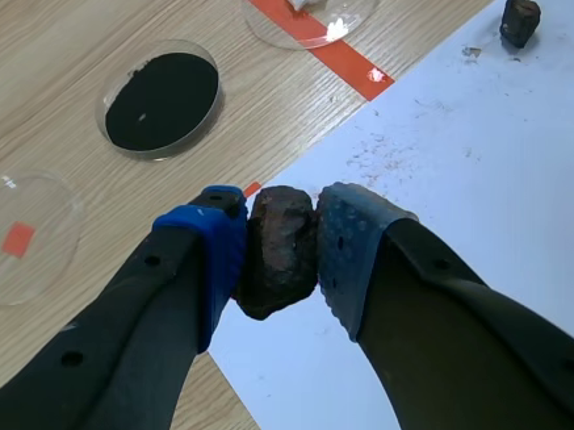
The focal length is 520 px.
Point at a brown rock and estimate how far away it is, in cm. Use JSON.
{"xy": [276, 263], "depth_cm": 14.3}
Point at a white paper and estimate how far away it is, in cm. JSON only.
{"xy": [493, 147], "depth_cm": 27.5}
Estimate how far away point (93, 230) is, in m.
0.325
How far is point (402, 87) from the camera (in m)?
0.305
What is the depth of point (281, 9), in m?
0.356
